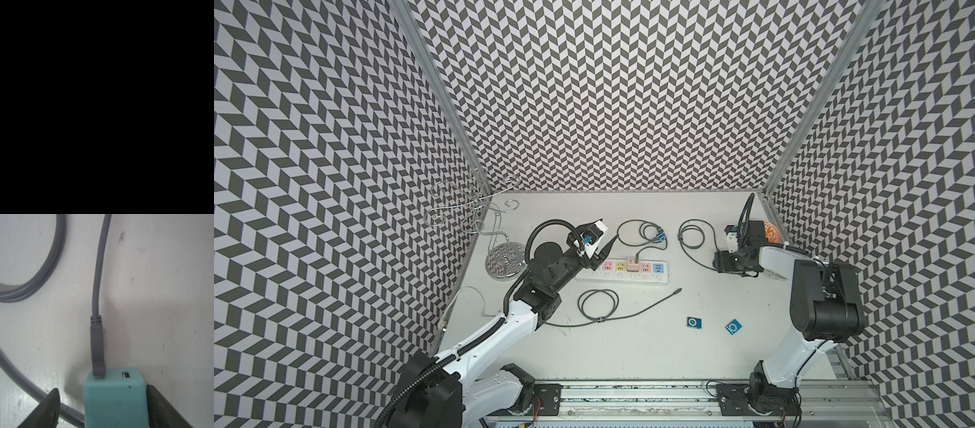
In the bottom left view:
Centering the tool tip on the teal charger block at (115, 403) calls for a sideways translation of 0.009m right.
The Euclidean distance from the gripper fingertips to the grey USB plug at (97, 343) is 0.042m.
